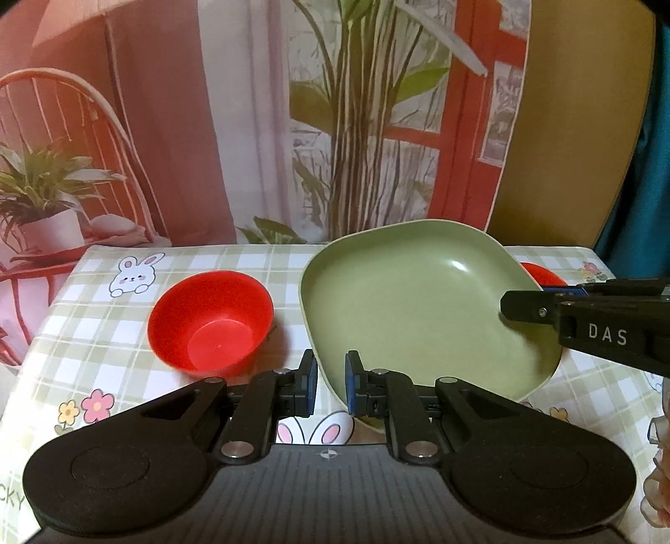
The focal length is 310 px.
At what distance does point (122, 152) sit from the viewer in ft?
0.991

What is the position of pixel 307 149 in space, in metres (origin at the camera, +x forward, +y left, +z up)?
(0.346, 0.025, 0.150)

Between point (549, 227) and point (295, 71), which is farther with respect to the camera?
point (549, 227)

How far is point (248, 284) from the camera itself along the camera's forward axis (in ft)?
0.902

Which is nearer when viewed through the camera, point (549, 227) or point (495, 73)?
point (495, 73)

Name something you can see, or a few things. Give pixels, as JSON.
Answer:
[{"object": "green square plate", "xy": [423, 310]}]

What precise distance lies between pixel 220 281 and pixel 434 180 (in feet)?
0.940

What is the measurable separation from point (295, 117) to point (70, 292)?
1.205ft

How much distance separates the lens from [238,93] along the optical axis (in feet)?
0.933

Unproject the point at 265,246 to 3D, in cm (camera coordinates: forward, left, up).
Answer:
(40.9, 8.4, 4.2)

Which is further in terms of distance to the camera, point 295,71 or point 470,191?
point 470,191

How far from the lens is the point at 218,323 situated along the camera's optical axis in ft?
0.946

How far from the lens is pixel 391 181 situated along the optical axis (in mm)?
381

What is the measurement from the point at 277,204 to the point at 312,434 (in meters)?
0.289

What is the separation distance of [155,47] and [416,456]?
1.228ft

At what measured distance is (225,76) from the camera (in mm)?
266

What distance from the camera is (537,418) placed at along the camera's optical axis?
6.1cm

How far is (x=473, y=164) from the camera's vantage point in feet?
1.180
